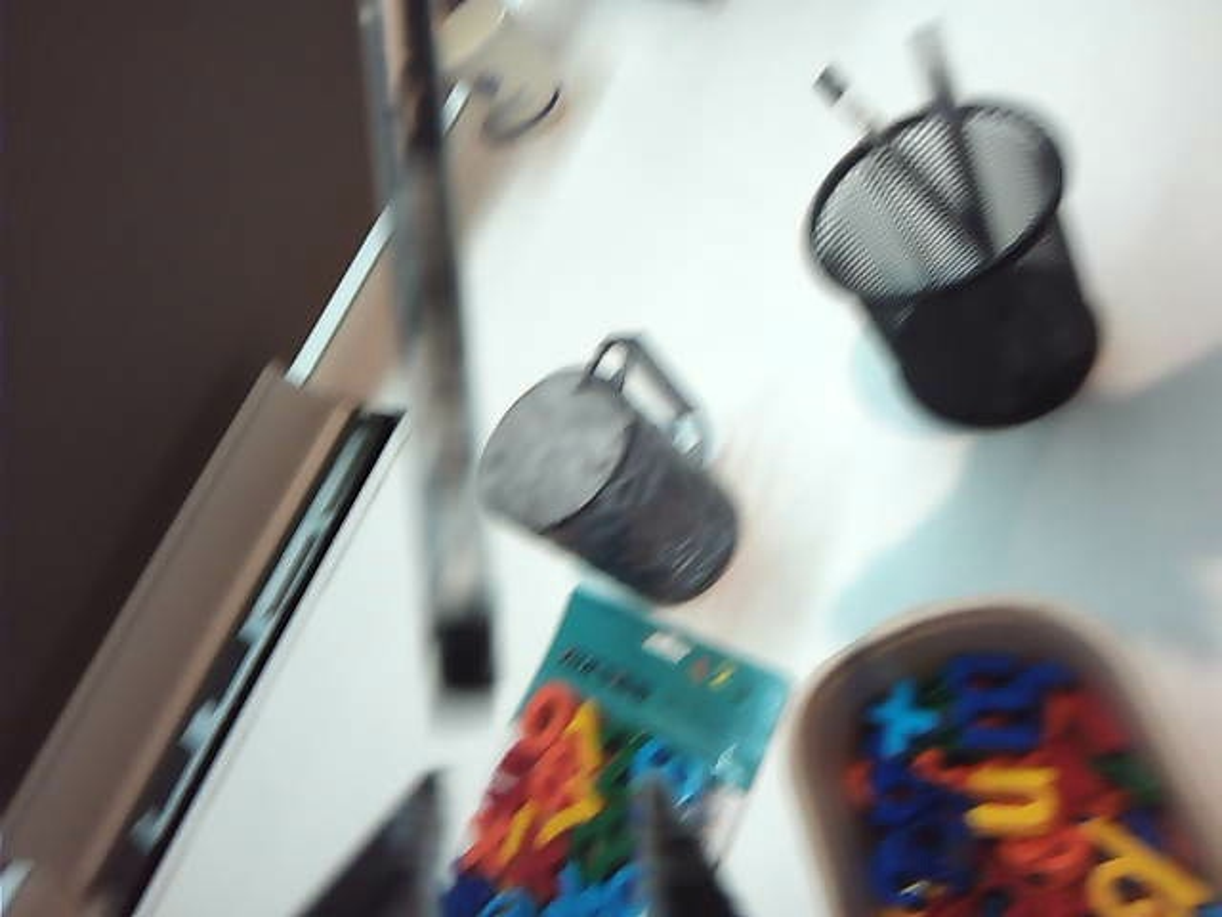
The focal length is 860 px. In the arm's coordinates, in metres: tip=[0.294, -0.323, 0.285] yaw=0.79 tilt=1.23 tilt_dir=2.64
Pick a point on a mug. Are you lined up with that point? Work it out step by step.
Mug: at (602, 480)
Going straight down, the gripper lands: below the image
Offset right in the image ≈ -0.106 m
Offset up in the image ≈ 0.164 m
Image right, in the arm's axes = (cos(yaw), sin(yaw)) = (cos(0.79), sin(0.79)) = (0.704, 0.710)
Image up, in the arm's axes = (-sin(yaw), cos(yaw)) = (-0.710, 0.704)
Move = offset right × image right + offset up × image up = -0.106 × (0.704, 0.710) + 0.164 × (-0.710, 0.704) = (-0.191, 0.040) m
New position = tip + move = (0.294, -0.323) + (-0.191, 0.040) = (0.103, -0.283) m
Length of the move = √((-0.191)² + 0.040²) = 0.195 m
Lined up (within 0.02 m)? 0.195 ≥ 0.02, so no
